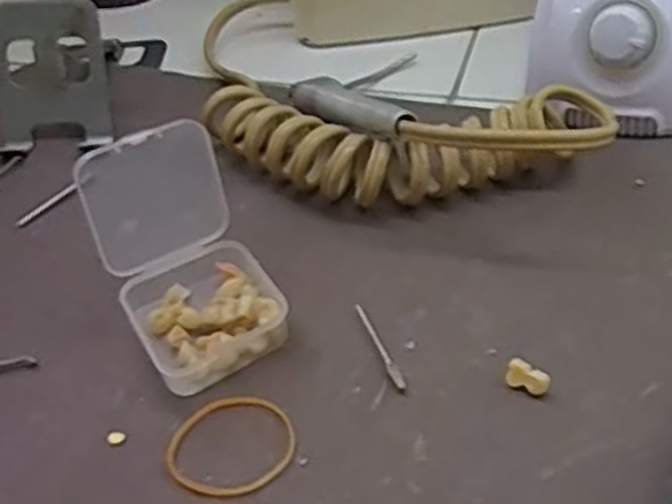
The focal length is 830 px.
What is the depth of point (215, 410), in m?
0.30
